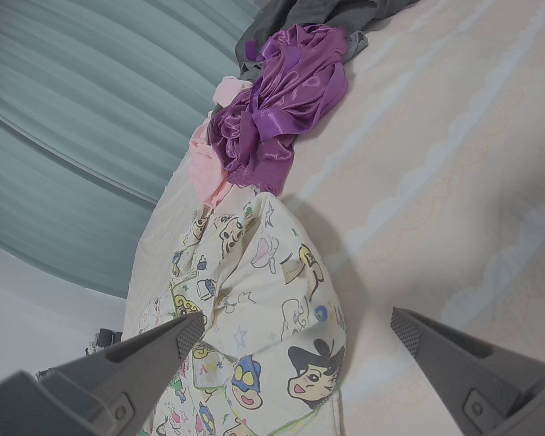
Distance, the spot at column 184, row 109 to the spot at column 176, row 347? (Unit: cm) A rough figure will do. Number only.
=> 153
please estimate depth for the spot at column 228, row 36
(Unit: cm) A rough figure will do. Number only.
=> 107
what is distance between the spot at column 327, row 368 and the spot at column 426, row 273
(Unit: cm) A rough figure will do. Number only.
=> 8
What depth does the camera see the spot at column 176, row 347 at? (Unit: cm) A rough figure will do. Number only.
=> 7
